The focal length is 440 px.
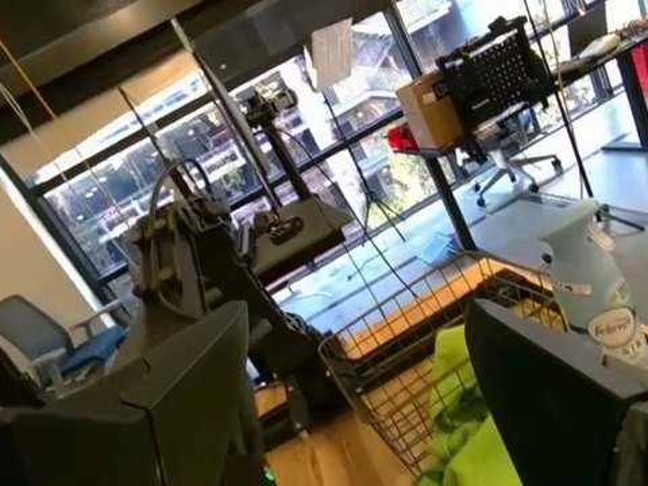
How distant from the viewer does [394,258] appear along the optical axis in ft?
10.699

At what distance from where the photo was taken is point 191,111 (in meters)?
3.466

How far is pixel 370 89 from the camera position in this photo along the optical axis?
142.84 inches

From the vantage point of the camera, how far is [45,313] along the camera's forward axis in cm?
316.0

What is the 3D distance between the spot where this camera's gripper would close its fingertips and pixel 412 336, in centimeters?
67.5

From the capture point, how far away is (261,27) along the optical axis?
341.2 cm

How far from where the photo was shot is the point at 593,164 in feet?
10.442

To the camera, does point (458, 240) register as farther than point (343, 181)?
No

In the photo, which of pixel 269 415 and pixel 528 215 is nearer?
pixel 269 415

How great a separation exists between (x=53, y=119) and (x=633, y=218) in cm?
392.6

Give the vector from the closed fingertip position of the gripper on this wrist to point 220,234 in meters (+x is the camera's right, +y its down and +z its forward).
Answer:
(-0.125, -0.028, 0.378)

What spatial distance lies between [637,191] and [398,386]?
2.590m

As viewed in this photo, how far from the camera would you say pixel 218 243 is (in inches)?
19.49

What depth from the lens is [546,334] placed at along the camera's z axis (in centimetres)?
8.5

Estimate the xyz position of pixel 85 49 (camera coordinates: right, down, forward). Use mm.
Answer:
(-1740, -1414, 3158)

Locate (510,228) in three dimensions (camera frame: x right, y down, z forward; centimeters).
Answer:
(123.4, -9.4, 288.9)

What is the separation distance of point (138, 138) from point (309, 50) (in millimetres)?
1508

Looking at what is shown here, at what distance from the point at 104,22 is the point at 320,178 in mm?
1966

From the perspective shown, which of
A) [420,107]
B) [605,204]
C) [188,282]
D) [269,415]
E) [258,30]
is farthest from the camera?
[258,30]

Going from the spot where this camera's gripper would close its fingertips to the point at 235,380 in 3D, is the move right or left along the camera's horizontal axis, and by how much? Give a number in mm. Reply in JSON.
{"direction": "left", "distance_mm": 29}

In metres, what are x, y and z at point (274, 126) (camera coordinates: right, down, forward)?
(-0.155, -0.368, 1.381)

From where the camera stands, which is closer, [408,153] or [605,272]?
[605,272]

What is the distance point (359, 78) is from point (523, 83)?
64.32 inches

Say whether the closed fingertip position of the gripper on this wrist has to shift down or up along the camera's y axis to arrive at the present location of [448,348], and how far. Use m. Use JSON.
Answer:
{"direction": "down", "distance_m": 0.115}

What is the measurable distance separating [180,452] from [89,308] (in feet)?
12.603

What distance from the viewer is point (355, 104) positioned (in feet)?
11.929

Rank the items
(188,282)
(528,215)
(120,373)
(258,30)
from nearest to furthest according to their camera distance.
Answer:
1. (120,373)
2. (188,282)
3. (528,215)
4. (258,30)
